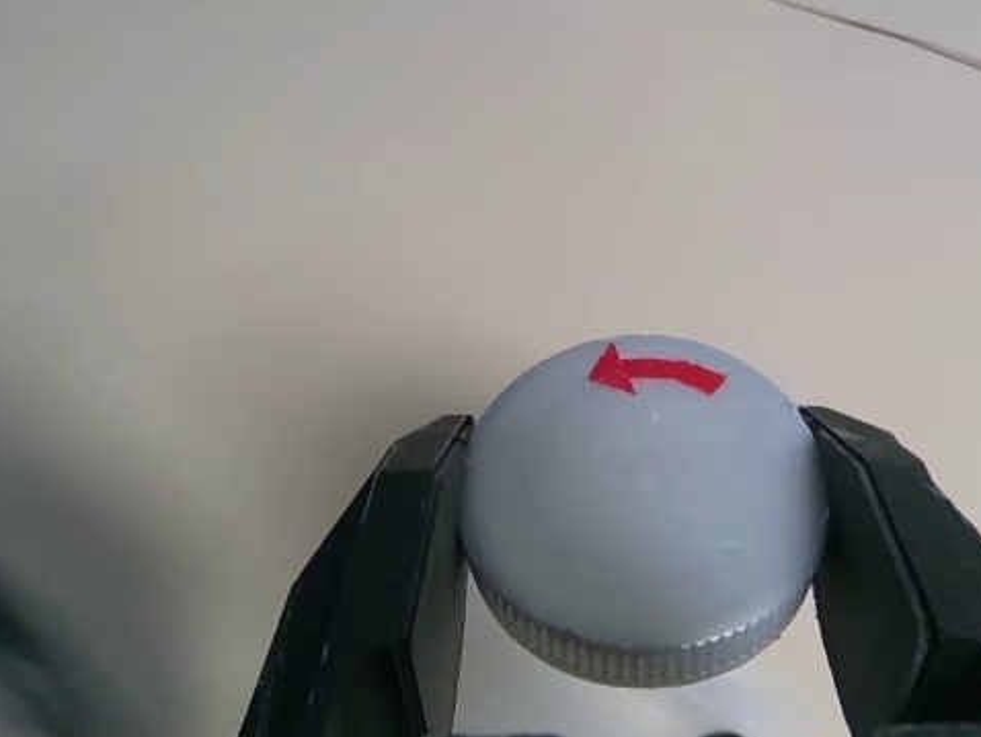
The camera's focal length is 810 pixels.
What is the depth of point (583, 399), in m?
0.115
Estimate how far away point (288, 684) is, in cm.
7.4
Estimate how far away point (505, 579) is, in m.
0.104
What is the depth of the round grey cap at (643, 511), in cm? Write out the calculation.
Actual size ≈ 5.0 cm
Edges: (462, 511), (828, 511)
Size in pixels = 828 - 462 = 366 px
Distance from the camera = focal length × actual size / size in pixels = 810 × 5.0 / 366 = 11.1 cm
